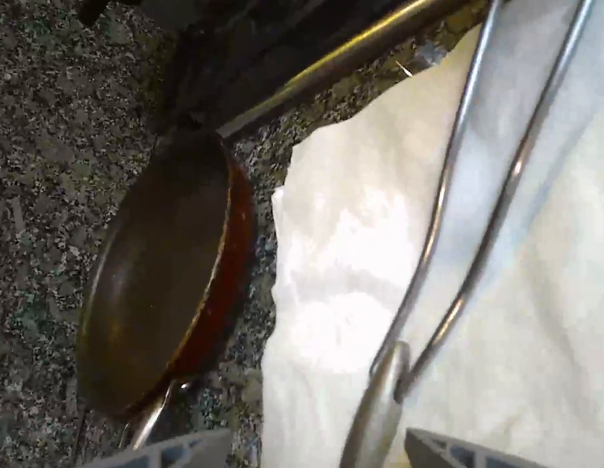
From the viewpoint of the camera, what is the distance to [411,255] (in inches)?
6.30

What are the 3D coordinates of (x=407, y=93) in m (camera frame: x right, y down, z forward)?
(0.039, -0.053, 0.187)

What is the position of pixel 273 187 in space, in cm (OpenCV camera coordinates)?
(-1.9, -3.2, 33.5)

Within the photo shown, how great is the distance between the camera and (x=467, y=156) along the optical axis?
15.6cm

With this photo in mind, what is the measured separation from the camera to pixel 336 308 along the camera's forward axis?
0.172 metres

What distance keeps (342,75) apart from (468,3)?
0.090 metres

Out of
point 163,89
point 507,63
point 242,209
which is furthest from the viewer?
point 163,89

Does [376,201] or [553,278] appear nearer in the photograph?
[553,278]

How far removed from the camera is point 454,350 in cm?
13.5

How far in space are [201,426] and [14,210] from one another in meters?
0.282

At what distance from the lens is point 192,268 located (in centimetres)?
35.3

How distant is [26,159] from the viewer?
45.4cm

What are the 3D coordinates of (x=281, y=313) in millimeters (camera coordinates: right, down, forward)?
(-8, 30, 188)

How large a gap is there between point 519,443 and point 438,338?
3.8 centimetres

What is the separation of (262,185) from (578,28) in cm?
23.9

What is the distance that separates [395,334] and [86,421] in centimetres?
37.3

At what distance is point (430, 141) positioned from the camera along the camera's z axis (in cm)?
17.0

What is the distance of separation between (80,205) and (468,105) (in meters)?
0.419

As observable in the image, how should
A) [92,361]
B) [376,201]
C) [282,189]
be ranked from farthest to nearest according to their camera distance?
[92,361] > [282,189] > [376,201]

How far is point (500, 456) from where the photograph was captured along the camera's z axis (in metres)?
0.090

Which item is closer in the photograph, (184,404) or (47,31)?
(184,404)

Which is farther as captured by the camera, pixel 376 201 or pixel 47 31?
pixel 47 31

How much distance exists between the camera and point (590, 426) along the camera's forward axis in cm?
9.8
